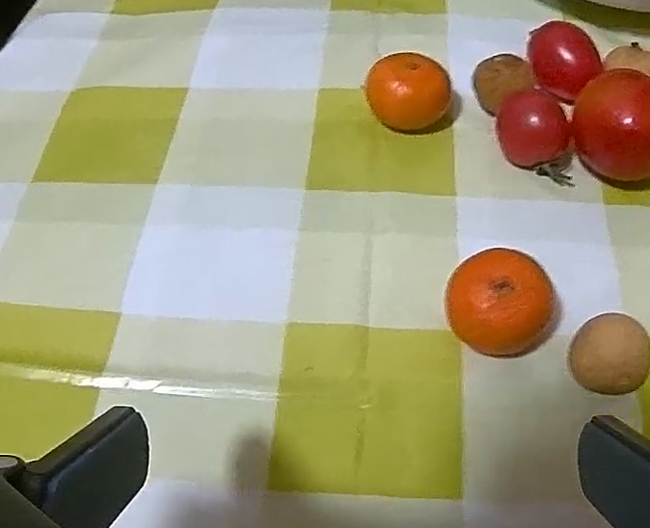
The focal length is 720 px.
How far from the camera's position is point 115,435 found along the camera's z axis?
0.125 m

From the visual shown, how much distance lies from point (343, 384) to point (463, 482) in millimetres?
47

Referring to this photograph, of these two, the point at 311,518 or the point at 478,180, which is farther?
the point at 478,180

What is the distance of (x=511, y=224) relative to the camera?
253 millimetres

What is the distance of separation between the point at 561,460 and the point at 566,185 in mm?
111

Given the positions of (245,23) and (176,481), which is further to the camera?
(245,23)

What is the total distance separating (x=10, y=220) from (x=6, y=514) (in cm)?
20.5

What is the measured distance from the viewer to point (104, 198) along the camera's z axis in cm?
26.8

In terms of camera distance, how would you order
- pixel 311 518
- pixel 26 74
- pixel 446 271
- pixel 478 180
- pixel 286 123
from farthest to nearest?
pixel 26 74 → pixel 286 123 → pixel 478 180 → pixel 446 271 → pixel 311 518

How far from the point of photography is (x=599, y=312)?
230 millimetres

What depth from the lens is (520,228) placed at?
0.252 meters

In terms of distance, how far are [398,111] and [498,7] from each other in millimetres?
104

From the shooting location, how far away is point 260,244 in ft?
0.828

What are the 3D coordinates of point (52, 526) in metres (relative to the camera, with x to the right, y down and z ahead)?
(-0.034, 0.032, 0.081)

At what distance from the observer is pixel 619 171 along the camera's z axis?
248 millimetres

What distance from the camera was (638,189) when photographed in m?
0.261

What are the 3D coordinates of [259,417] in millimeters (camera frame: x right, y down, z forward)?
(-20, 46, 213)

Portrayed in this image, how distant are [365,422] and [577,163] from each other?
0.445 feet

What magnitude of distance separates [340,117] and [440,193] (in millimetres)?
55

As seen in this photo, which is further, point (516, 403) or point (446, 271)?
point (446, 271)

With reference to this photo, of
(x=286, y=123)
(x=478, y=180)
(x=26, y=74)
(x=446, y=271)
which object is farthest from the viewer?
(x=26, y=74)

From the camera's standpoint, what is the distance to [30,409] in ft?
0.708

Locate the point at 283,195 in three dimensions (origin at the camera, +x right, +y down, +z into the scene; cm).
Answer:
(-1.6, -2.5, 26.6)
